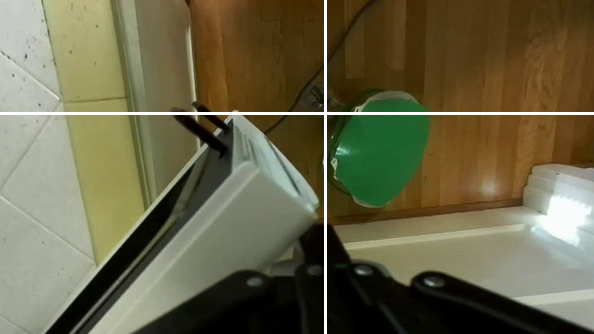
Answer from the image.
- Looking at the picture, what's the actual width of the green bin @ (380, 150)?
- 8.8 inches
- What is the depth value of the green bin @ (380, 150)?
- 41.3 inches
